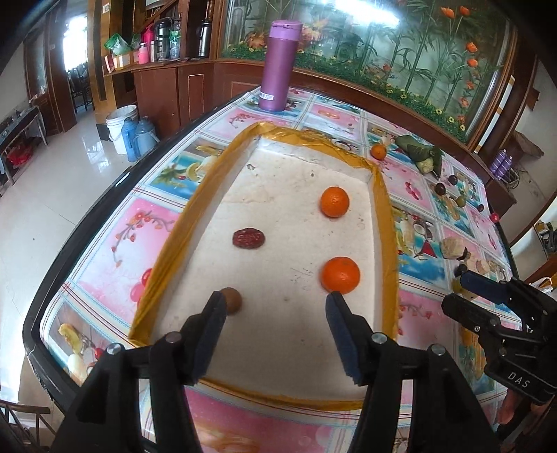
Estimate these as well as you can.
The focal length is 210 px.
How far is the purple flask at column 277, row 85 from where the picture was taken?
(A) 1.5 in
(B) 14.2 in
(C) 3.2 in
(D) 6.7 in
B
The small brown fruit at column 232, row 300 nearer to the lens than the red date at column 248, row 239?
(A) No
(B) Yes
B
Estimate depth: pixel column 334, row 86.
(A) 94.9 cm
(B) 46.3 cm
A
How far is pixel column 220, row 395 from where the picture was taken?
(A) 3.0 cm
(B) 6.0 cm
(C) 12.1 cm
C
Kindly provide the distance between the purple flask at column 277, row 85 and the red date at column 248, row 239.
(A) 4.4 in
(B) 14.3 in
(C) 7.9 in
B
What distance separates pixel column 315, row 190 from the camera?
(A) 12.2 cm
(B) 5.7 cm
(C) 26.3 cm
C
